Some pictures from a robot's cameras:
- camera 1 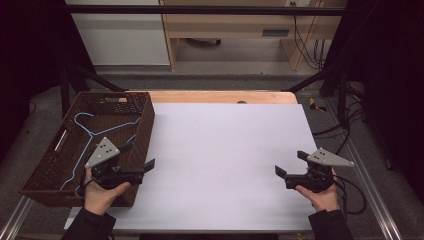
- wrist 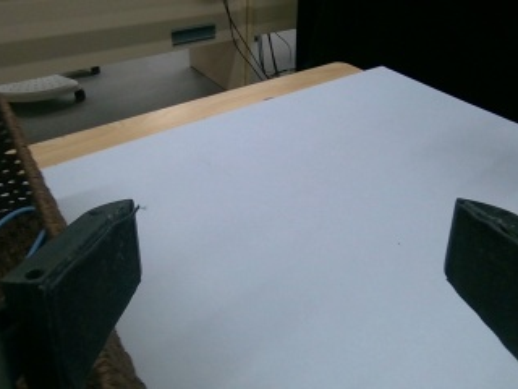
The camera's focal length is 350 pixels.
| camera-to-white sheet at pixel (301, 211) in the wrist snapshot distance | 14 in |
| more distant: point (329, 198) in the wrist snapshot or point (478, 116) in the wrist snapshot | point (478, 116) in the wrist snapshot |
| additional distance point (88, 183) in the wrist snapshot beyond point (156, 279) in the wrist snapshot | 3 in |
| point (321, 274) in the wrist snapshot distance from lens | 12 in |
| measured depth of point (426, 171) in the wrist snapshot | 17 in |
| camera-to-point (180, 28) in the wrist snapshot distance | 56 in |
